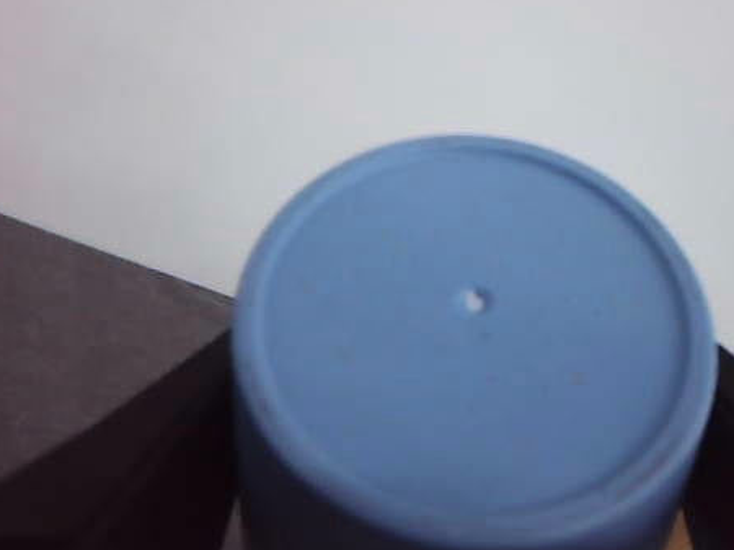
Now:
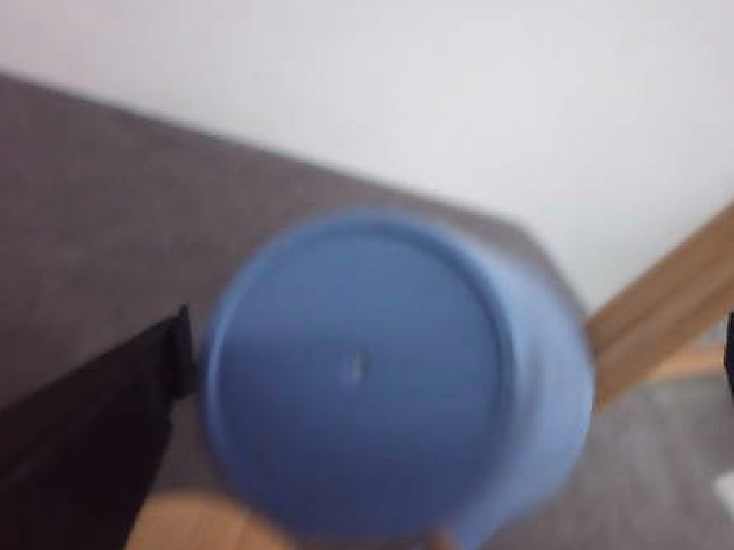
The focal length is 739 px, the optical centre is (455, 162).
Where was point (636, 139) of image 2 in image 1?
hidden
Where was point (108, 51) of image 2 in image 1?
[162, 222]
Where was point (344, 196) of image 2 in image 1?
hidden
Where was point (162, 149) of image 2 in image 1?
[198, 317]
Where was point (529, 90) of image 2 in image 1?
hidden
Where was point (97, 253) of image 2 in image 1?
hidden
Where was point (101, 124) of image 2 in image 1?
[146, 290]
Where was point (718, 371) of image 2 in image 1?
on the gripper
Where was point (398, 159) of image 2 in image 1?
hidden
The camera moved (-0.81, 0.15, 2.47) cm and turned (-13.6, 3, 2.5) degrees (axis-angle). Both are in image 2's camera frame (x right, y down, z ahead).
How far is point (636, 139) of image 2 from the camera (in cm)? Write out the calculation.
In image 1: hidden, so can't triangulate
Depth by eye ≈ 96.1 cm
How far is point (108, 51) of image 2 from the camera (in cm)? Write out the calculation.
In image 1: (162, 222)
Lens distortion: small
Without the rotation = (162, 222) rotated by (13.6, -3, -2.5) degrees = (113, 59)
Disparity in y = 59 - 51 = 8 px, too small to triangulate
Depth by eye ≈ 52.7 cm
